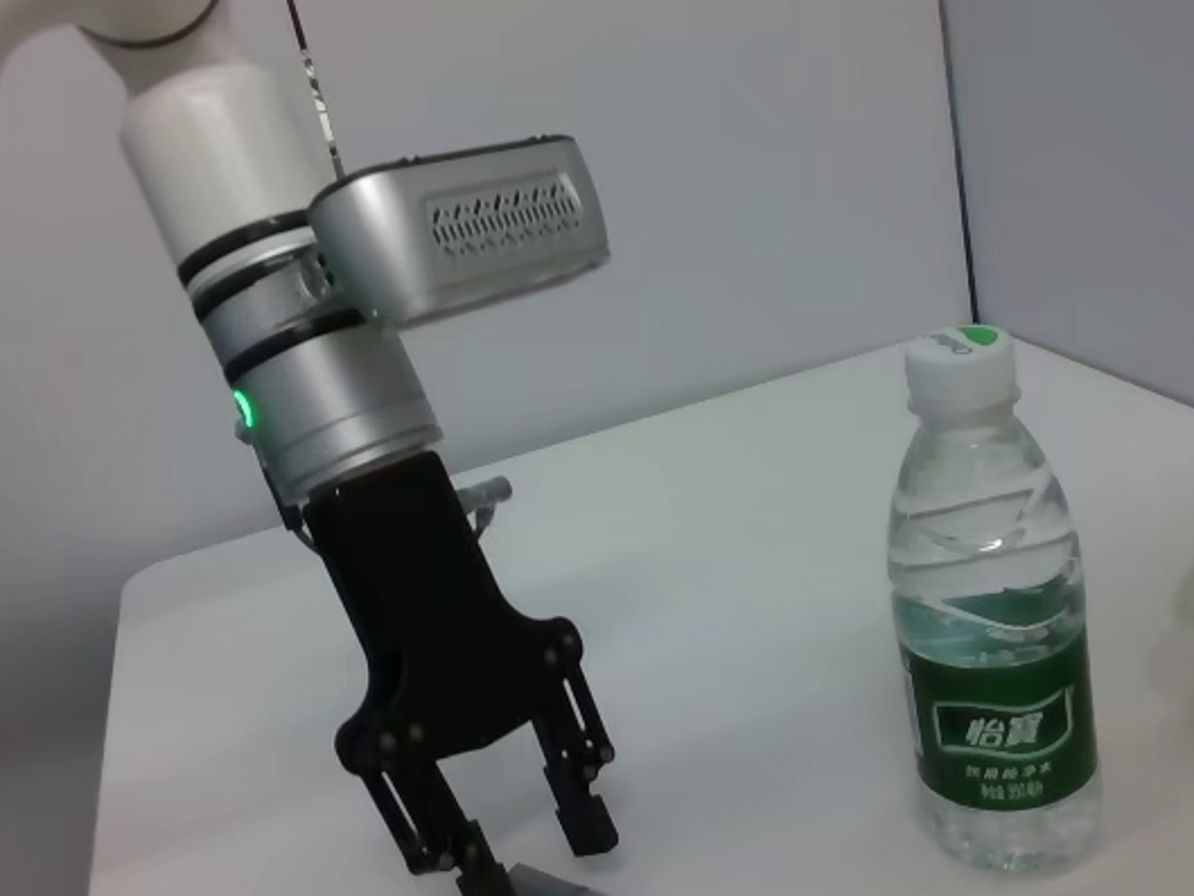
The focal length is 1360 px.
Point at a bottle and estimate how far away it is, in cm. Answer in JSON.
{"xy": [987, 576], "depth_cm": 41.3}
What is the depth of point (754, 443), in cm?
84.3
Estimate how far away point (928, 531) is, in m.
0.418
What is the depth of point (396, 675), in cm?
42.3
